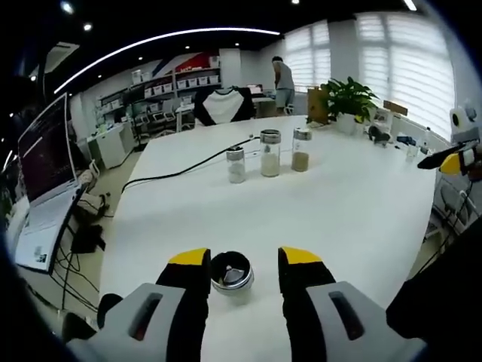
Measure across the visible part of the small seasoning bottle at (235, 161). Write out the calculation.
Actual span ≈ 9.3 cm
Edge pixels: (234, 147), (237, 182)
Apparent span = sqrt((237 - 234)^2 + (182 - 147)^2) = 35 px
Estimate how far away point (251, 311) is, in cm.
15.9
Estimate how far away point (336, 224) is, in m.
0.276
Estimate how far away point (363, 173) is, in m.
0.427
